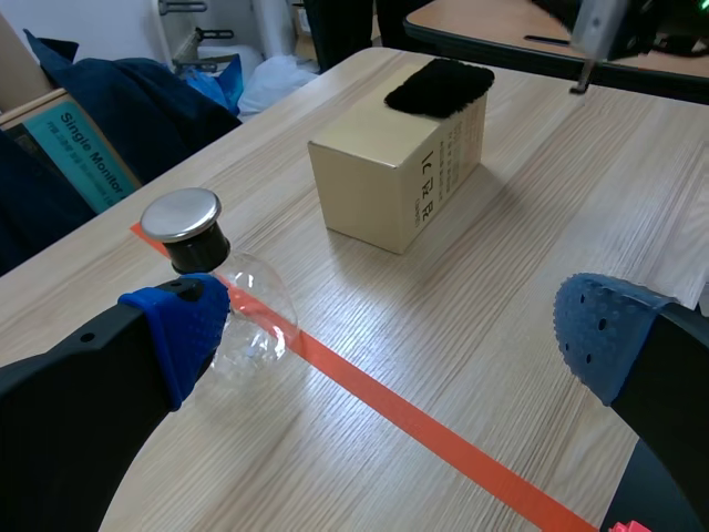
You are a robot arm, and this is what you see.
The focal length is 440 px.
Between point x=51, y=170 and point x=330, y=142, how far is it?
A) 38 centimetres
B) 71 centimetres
A
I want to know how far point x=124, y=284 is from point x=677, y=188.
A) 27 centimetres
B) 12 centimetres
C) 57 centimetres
C
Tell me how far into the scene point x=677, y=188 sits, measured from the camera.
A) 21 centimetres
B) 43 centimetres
B
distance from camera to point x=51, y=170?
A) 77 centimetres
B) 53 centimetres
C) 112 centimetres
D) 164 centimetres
B
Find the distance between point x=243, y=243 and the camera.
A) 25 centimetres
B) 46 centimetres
B
